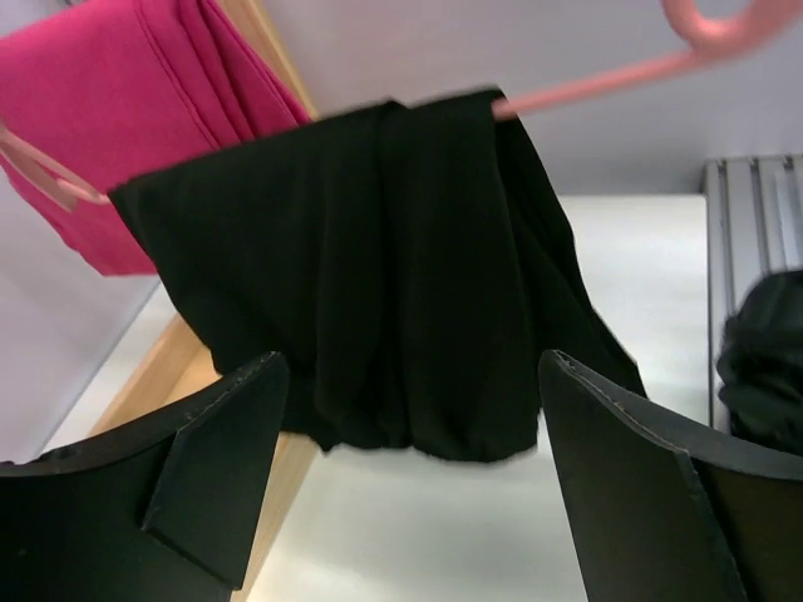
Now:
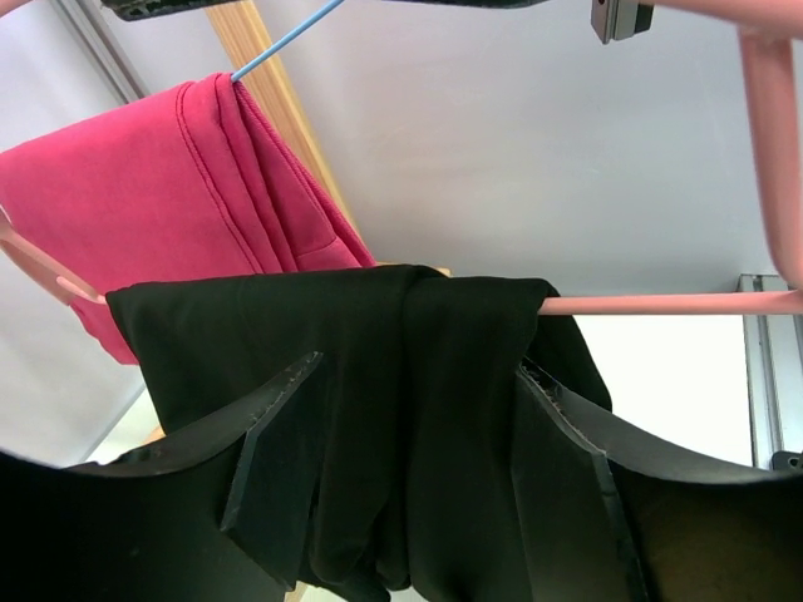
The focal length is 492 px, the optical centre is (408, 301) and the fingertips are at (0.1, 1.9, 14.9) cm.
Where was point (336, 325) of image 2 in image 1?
[319, 166]
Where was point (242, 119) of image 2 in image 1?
[203, 16]
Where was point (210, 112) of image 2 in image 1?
[169, 8]
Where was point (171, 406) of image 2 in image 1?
[180, 285]
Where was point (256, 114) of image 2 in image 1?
[216, 11]
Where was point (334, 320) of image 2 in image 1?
[316, 162]
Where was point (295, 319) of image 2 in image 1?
[285, 167]
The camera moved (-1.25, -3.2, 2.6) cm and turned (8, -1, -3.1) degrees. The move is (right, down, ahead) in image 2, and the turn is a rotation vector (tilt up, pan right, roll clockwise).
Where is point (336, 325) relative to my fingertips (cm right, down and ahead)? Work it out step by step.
Match in image 1: (319, 166)
Lens distortion: small
Without the rotation = (319, 166) rotated by (-8, 1, 3.1) degrees = (336, 234)
Disparity in y = 234 − 325 = -91 px
Pixels from centre = 234 − 301 = -67 px
Depth = (focal length × move down − pixels from centre × move ahead) / disparity = (492 × (-3.2) − (-67) × 2.6) / (-91) = (-1574.4 − (-174.2)) / (-91) = -1400.2 / (-91) = 15.4 cm
Right of the camera = (x − centre x) × depth / focal length = (336 − 408) × 15.4 / 492 = -2.3 cm
Down from the camera = (y − centre y) × depth / focal length = (325 − 301) × 15.4 / 492 = 0.8 cm
From the fingertips = (right, down, depth) − fingertips = (-2.3, 0.8, 15.4) − (0.1, 1.9, 14.9) = (-2.4, -1.1, 0.5) cm
Between the fingers? maybe
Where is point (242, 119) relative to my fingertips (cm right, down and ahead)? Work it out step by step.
Match in image 1: (203, 16)
Lens distortion: small, but the point shifts too little to triangulate reliably
Depth by eye ≈ 32.7 cm
Right of the camera = (x − centre x) × depth / focal length = (242 − 408) × 32.7 / 492 = -11.0 cm
Down from the camera = (y − centre y) × depth / focal length = (119 − 301) × 32.7 / 492 = -12.1 cm
From the fingertips = (right, down, depth) − fingertips = (-11.0, -12.1, 32.7) − (0.1, 1.9, 14.9) = (-11.1, -14.0, 17.8) cm
Between the fingers? no
